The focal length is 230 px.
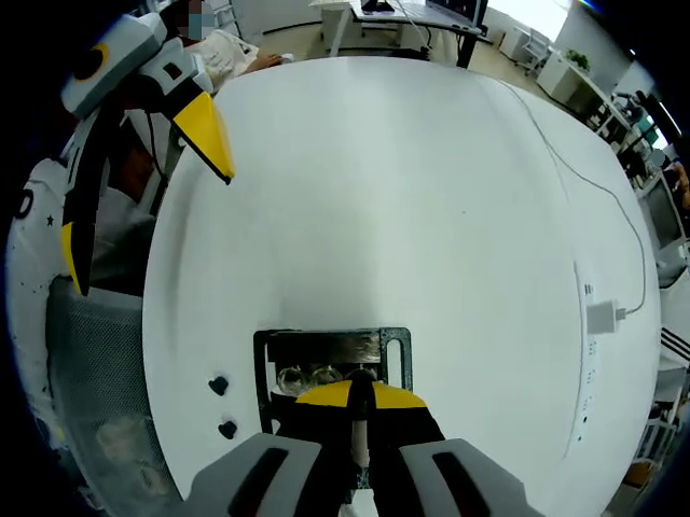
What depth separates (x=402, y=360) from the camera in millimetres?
181

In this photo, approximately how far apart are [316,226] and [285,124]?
0.170 meters

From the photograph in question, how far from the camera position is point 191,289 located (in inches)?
7.86

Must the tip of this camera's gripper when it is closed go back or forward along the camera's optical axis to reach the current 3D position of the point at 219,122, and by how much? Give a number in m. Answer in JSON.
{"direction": "back", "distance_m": 0.051}

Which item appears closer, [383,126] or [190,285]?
[190,285]

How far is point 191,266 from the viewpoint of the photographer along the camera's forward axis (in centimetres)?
20.6

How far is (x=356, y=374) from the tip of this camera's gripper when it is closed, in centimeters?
1.7

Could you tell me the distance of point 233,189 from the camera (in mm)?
226

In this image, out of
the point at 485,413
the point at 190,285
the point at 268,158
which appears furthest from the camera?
the point at 268,158

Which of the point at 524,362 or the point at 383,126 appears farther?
the point at 383,126

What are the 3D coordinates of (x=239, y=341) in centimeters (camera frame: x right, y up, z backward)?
(-10.8, -6.4, -18.9)

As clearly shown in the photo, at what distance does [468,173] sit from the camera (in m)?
0.229

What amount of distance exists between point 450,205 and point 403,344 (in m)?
0.148

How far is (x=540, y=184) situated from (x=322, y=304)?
13.16 inches

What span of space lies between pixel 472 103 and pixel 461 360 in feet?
1.265

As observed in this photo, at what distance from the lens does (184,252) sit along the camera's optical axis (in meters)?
0.209

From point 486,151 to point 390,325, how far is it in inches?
10.25

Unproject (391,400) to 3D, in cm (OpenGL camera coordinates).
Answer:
(1.5, -5.2, -8.4)

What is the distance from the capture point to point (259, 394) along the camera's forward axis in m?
0.173

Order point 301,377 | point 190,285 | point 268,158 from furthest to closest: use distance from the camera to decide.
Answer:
1. point 268,158
2. point 190,285
3. point 301,377

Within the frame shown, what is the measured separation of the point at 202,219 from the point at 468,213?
299 mm

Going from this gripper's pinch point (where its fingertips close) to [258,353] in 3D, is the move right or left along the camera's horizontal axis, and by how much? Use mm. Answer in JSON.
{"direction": "left", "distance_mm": 90}

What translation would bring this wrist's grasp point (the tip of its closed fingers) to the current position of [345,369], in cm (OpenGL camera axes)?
(-1.1, -0.2, -1.7)

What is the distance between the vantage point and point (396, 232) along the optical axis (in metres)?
0.212

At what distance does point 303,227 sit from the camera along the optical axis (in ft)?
0.700

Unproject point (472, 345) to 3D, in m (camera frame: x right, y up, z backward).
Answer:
(0.110, -0.067, -0.187)

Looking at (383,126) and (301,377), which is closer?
(301,377)
